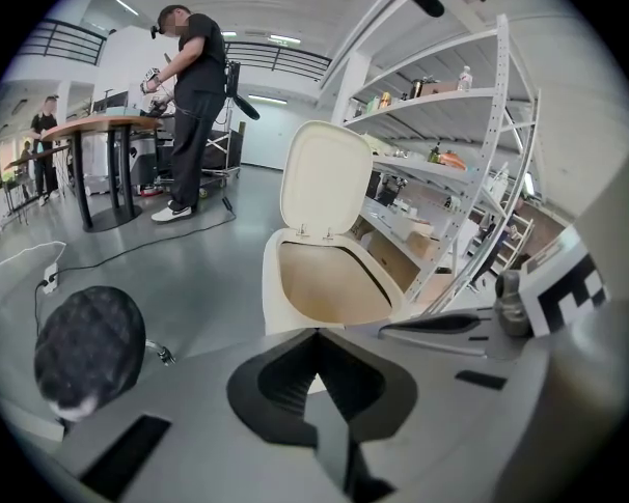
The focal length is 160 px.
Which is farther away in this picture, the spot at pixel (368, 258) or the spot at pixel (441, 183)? the spot at pixel (441, 183)
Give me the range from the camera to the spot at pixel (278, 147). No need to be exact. ~426 cm
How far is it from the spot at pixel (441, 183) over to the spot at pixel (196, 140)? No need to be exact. ~159 cm
